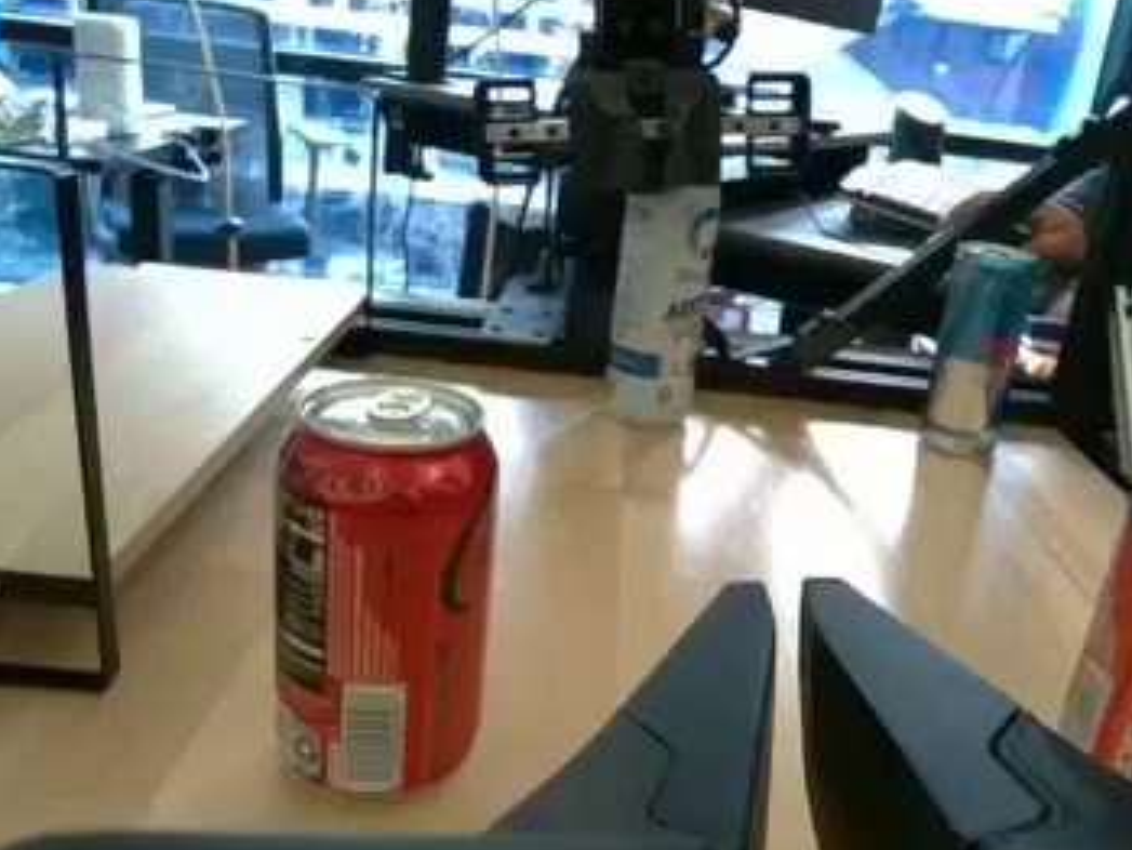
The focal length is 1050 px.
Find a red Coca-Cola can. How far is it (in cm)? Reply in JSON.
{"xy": [384, 624], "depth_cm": 30.1}
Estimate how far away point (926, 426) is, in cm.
72.5
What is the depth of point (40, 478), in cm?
40.5
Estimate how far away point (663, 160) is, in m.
0.558
